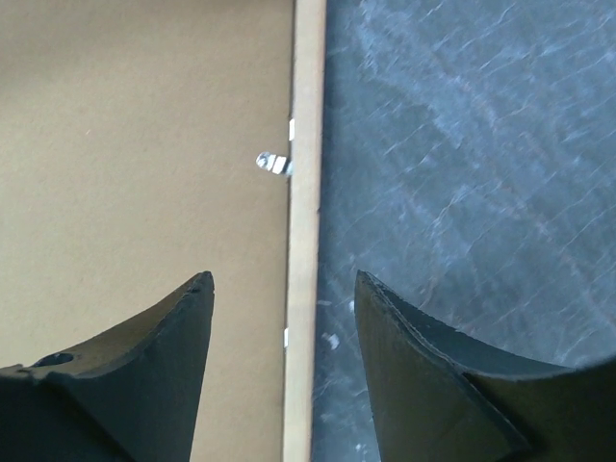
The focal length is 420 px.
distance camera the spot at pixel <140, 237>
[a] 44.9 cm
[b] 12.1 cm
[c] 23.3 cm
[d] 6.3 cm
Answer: c
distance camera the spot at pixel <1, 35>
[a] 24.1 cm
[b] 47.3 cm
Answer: a
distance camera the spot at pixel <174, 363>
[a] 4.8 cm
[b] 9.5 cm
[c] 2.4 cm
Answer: b
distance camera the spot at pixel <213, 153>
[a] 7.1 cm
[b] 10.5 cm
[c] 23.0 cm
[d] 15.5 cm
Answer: c
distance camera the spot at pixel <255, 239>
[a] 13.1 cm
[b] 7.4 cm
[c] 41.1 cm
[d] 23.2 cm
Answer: d
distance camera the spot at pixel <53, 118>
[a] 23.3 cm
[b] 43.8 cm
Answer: a
